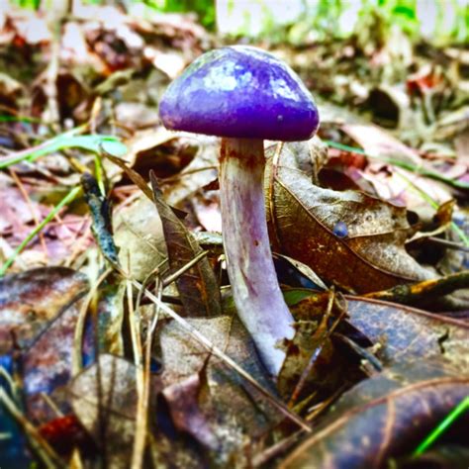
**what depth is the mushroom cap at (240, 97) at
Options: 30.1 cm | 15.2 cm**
15.2 cm

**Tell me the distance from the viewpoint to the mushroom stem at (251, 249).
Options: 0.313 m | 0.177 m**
0.177 m

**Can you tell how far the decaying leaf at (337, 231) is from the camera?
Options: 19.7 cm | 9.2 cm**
19.7 cm

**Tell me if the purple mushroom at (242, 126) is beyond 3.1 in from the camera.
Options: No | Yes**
Yes

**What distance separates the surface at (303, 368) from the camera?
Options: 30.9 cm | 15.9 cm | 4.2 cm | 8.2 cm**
15.9 cm

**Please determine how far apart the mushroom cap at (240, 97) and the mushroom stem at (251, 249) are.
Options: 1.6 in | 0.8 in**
1.6 in

